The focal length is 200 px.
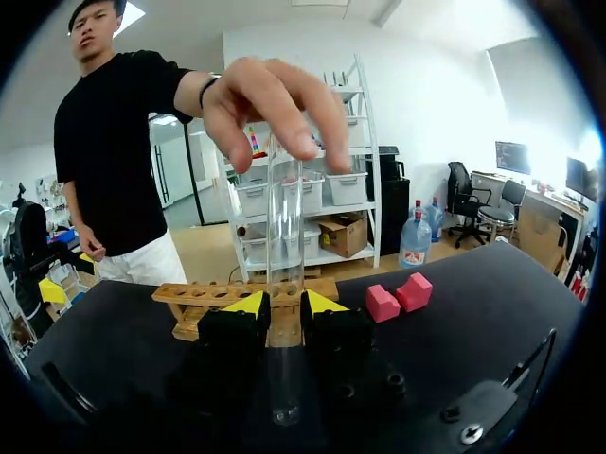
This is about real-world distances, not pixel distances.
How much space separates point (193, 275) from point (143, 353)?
1896 mm

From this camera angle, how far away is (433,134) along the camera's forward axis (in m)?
1.591

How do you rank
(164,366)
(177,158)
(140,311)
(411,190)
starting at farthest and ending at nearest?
(177,158), (411,190), (140,311), (164,366)

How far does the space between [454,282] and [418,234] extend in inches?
49.64

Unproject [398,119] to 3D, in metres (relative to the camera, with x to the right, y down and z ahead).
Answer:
(1.078, -1.006, 1.608)

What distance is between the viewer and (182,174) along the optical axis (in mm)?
3336

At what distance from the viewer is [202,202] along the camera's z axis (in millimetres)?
3400

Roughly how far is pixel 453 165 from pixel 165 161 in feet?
15.063

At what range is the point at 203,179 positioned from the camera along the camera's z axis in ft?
10.639

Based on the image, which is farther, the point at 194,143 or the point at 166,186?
the point at 166,186

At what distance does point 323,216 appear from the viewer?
5.700ft

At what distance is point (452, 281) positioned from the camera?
264 millimetres

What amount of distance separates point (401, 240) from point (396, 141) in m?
0.987

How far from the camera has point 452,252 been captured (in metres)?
1.496

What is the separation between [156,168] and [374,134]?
157.87 inches

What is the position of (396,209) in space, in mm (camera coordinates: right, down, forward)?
(933, -92, 1590)

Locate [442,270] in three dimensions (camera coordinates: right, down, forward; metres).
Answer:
(0.301, 0.100, 0.302)

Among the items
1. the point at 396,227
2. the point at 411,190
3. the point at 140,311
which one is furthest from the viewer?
the point at 411,190

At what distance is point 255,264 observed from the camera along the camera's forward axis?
1639 millimetres

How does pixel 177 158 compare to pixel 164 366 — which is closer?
pixel 164 366

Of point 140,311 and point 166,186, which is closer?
point 140,311

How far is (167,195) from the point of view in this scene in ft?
11.584

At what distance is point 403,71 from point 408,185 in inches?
50.11
